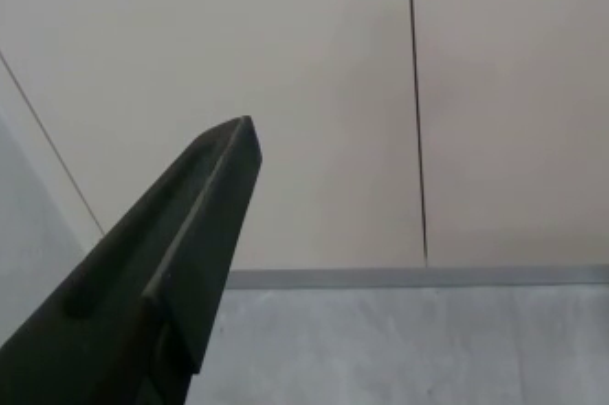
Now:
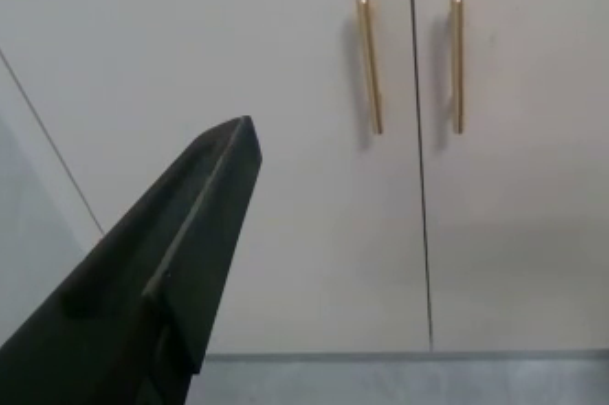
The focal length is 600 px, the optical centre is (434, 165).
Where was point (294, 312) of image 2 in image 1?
[264, 213]
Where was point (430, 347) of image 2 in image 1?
[424, 263]
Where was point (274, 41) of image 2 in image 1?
out of view
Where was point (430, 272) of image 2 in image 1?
[423, 156]
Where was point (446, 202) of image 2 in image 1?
[442, 53]
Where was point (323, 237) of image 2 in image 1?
[295, 105]
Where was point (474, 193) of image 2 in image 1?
[476, 40]
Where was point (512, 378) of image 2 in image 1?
[519, 306]
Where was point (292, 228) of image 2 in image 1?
[257, 91]
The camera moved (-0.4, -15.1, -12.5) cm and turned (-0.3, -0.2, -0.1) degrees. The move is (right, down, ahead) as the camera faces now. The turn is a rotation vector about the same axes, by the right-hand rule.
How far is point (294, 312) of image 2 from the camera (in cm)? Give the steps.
Match in image 1: (264, 213)
Lens distortion: small
With the camera's turn undone = (264, 213) rotated by (0.3, 0.2, 0.1) degrees = (266, 209)
Disparity in y = 209 − 312 = -103 px
Pixels from centre = 209 − 165 = 44 px
Depth = (focal length × move down − pixels from centre × move ahead) / disparity = (600 × (-15.1) − 44 × (-12.5)) / (-103) = (-9060 − (-550)) / (-103) = -8510 / (-103) = 82.6 cm
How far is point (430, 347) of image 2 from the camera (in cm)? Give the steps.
Match in image 1: (424, 263)
Lens distortion: small
With the camera's turn undone = (424, 263) rotated by (0.3, 0.2, 0.1) degrees = (426, 260)
Disparity in y = 260 − 347 = -87 px
Pixels from centre = 260 − 165 = 95 px
Depth = (focal length × move down − pixels from centre × move ahead) / disparity = (600 × (-15.1) − 95 × (-12.5)) / (-87) = (-9060 − (-1187.5)) / (-87) = -7872.5 / (-87) = 90.5 cm
